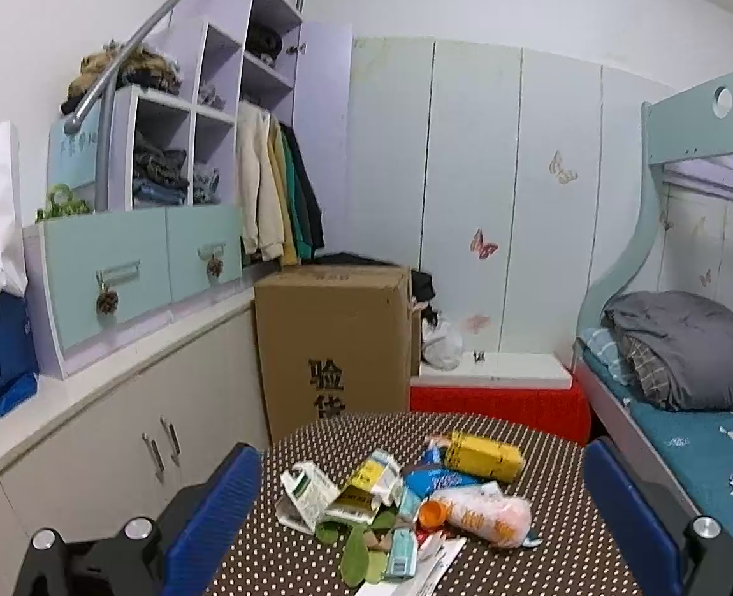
**Question:** When you look at this picture and think about how far things are from the camera, which would you say is nearer, the cardboard box located at (332, 341) or the yellow carton located at (485, 456)?
**Answer:** yellow carton

**Question:** When you look at this picture and think about how far things are from the camera, which would you say is nearer, pixel (584, 92) or the blue wrapper located at (434, 480)?
**Answer:** blue wrapper located at (434, 480)

**Question:** When you look at this picture and think about how far things are from the camera, which would you say is nearer, pixel (414, 403) or the orange cap located at (433, 514)?
**Answer:** orange cap located at (433, 514)

**Question:** When you look at this picture and think about how far things are from the camera, which would you say is nearer, pixel (250, 211) or pixel (582, 322)?
**Answer:** pixel (250, 211)

